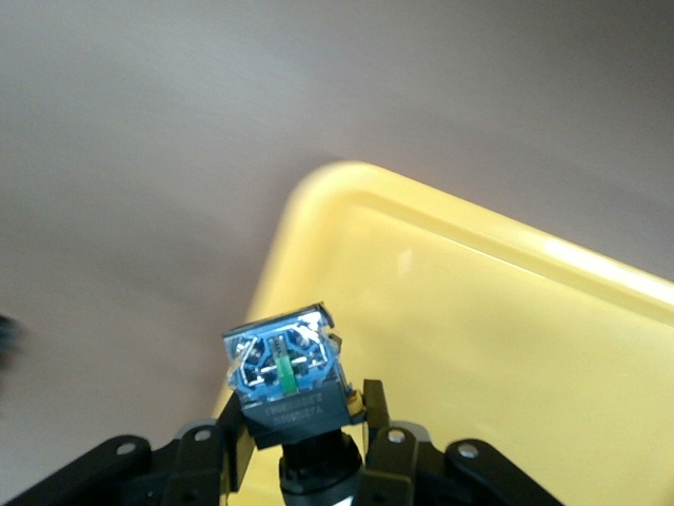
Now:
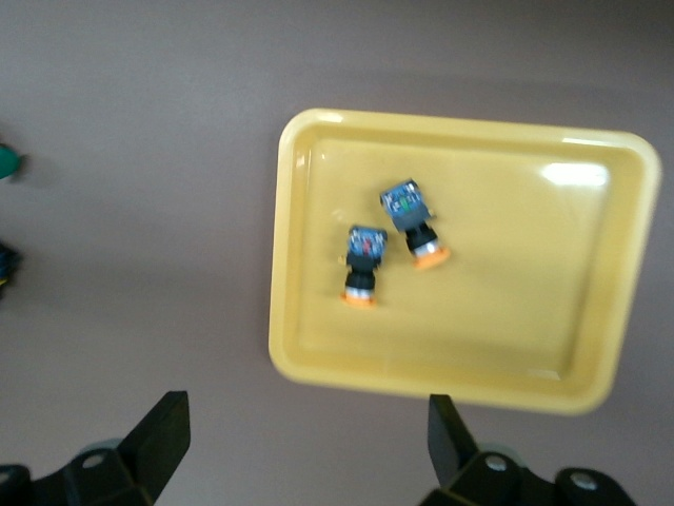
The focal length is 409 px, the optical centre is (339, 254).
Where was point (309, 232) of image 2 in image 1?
hidden
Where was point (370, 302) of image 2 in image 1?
hidden
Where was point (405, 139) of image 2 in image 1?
[492, 248]
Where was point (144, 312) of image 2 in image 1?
[21, 374]
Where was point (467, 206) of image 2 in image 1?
[542, 359]
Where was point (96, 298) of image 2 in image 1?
out of view
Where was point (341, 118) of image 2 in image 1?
[410, 193]
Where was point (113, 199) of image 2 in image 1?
[11, 197]
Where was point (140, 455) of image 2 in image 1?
on the gripper
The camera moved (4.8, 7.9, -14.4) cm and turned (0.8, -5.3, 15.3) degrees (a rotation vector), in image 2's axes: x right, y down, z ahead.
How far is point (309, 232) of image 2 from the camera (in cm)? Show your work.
In image 1: hidden, so can't triangulate
Estimated depth: about 41.2 cm
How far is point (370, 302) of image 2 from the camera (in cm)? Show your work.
In image 1: hidden, so can't triangulate
Estimated depth: about 39.6 cm
